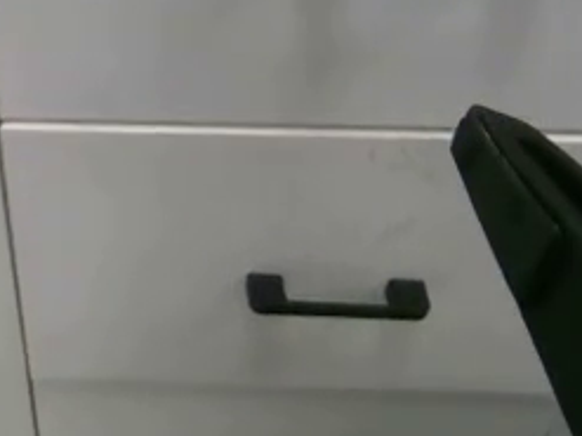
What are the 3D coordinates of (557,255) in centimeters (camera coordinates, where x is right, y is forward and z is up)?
(3.4, 11.4, -0.5)

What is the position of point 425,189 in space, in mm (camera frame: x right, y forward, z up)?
(67, 430, 15)

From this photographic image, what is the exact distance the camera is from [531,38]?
0.382 metres

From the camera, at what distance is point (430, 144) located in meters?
0.409

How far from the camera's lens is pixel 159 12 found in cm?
35.2

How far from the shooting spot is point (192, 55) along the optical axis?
14.51 inches

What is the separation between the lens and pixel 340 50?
37.5 cm

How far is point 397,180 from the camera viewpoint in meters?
0.423

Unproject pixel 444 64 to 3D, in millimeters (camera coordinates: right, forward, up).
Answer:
(69, 388, 72)

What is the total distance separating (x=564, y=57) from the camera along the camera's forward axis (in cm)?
39.1

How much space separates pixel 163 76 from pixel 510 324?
0.906 feet

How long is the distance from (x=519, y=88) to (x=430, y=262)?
116 mm

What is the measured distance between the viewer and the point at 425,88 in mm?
395

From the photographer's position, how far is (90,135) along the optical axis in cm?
38.5

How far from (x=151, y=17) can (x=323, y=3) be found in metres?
0.078
